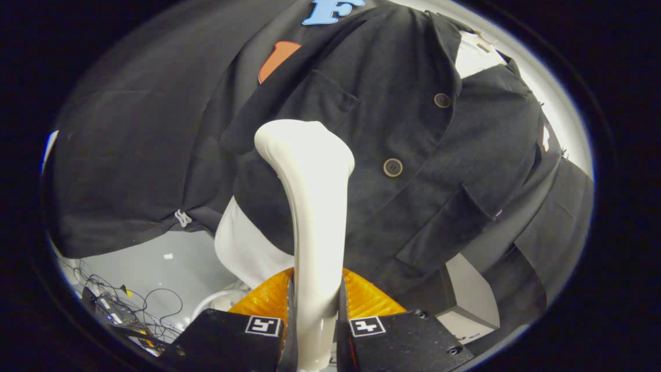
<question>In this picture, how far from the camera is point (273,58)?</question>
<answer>611 mm</answer>
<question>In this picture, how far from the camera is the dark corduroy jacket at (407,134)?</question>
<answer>185 mm</answer>
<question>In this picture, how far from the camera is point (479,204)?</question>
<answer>186 mm</answer>
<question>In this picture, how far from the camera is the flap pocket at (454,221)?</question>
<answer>201 mm</answer>
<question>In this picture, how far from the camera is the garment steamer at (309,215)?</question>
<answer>116 mm</answer>
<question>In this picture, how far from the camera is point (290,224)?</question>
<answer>212 mm</answer>
